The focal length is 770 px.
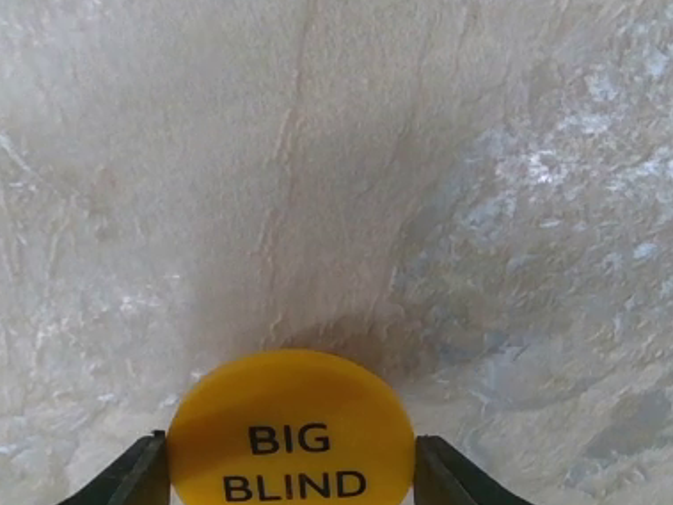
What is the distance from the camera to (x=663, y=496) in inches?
7.28

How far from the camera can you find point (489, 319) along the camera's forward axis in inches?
6.51

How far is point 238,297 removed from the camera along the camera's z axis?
0.16 m

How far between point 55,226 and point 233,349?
4.6 cm

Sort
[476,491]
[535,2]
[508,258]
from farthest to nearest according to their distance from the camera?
[508,258] > [535,2] > [476,491]

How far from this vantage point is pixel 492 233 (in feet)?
0.52

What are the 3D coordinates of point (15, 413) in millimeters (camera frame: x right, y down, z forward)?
(-76, 38, 178)

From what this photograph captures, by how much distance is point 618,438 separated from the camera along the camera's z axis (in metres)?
0.18

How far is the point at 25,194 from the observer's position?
6.10 inches

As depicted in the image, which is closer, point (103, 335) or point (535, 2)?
point (535, 2)

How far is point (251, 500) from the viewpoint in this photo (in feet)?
0.47

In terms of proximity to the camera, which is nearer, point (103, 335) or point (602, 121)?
point (602, 121)

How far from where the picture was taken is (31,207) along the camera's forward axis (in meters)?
0.16

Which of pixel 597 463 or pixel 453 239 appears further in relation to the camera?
pixel 597 463

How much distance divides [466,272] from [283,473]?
2.17 inches

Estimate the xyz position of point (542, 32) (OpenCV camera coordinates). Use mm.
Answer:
(37, -40, 141)

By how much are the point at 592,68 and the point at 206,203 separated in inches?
3.06

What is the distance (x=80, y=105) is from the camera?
0.15 metres

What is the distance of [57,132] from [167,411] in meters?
0.07

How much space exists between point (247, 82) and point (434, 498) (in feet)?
0.27

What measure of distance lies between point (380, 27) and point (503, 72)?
0.02m

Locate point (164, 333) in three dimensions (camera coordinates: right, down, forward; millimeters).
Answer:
(-38, 18, 168)

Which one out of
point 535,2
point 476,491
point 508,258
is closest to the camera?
point 476,491
